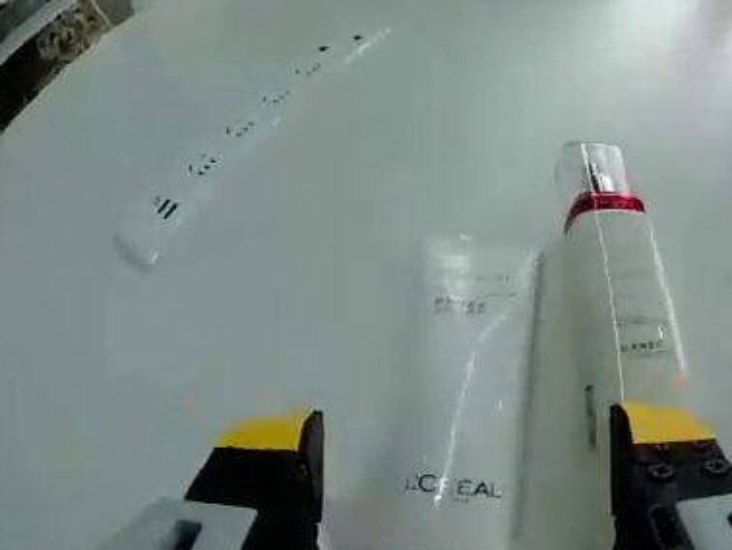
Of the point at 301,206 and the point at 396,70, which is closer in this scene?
the point at 301,206

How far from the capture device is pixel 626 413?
0.087 metres

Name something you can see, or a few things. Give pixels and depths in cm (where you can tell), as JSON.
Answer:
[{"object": "white round table", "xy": [305, 318], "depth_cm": 20.1}, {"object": "red band", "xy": [607, 204]}, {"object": "long grey cover strip", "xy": [239, 134], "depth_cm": 28.7}]

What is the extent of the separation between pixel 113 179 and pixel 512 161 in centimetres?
31.8

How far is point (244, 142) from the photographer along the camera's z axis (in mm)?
281

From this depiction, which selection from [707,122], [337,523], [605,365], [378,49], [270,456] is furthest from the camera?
[378,49]

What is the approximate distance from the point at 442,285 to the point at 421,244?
26 millimetres

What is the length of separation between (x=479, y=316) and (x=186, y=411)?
6.09 inches

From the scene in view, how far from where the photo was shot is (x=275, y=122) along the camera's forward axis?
0.286 m

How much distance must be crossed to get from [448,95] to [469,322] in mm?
174

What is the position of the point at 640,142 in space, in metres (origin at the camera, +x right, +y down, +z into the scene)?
(0.181, -0.087, 0.218)

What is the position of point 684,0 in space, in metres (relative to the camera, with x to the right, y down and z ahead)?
(0.420, -0.376, 0.336)

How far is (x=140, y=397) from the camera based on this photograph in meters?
0.196

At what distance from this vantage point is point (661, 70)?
255 millimetres

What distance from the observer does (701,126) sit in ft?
0.706

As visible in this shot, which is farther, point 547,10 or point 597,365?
point 547,10

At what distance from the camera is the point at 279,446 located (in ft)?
0.312

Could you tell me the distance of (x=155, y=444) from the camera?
0.181 meters
